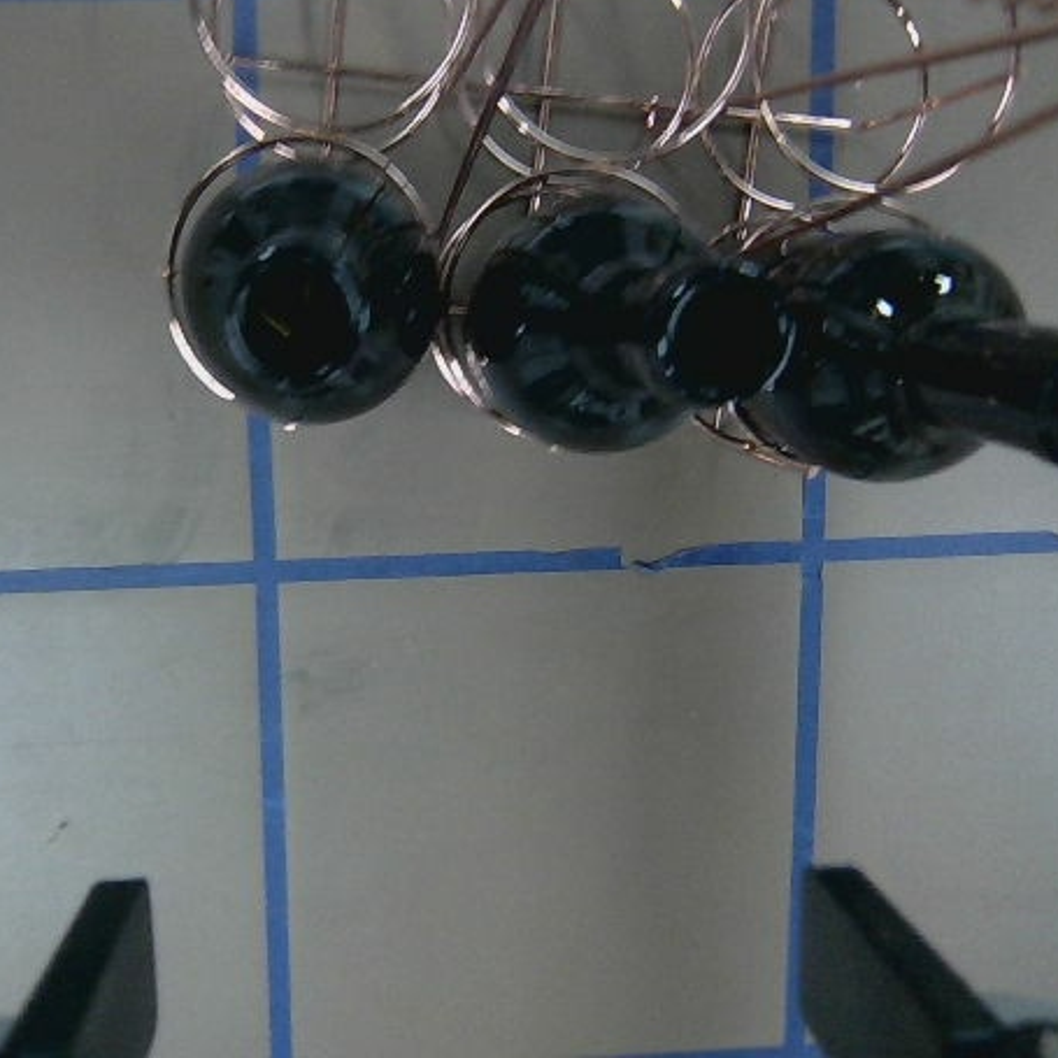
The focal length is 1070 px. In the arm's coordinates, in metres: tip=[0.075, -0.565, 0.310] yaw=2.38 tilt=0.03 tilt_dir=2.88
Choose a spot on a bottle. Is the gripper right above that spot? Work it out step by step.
Bottle: at (919, 366)
Going straight down, the gripper lands at: (398, 581)
Error right in the picture ≈ 0.124 m
Error up in the picture ≈ 0.082 m
Picture right, in the arm's axes = (cos(yaw), sin(yaw)) = (cos(2.38), sin(2.38)) = (-0.724, 0.690)
Picture up, in the arm's axes = (-sin(yaw), cos(yaw)) = (-0.690, -0.724)
Move = error right × picture right + error up × picture up = 0.124 × (-0.724, 0.690) + 0.082 × (-0.690, -0.724) = (-0.146, 0.026) m
Goal = tip + move = (0.075, -0.565) + (-0.146, 0.026) = (-0.071, -0.539) m
Distance to move = √((-0.146)² + 0.026²) = 0.148 m
Lined up (within 0.02 m)? 0.148 ≥ 0.02, so no
